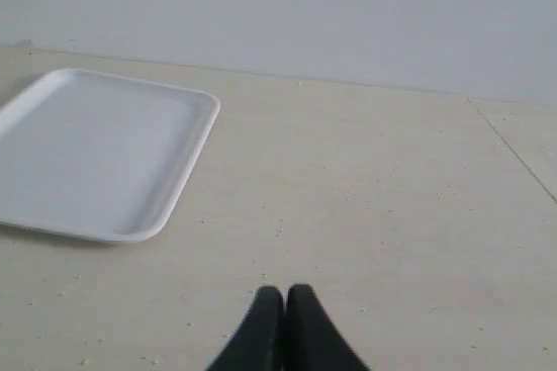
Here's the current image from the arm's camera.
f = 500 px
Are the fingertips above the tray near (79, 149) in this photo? No.
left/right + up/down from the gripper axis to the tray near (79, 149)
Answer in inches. 7.4 inches left; 2.2 inches down.
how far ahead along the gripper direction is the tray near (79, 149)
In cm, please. Around 34.4 centimeters.
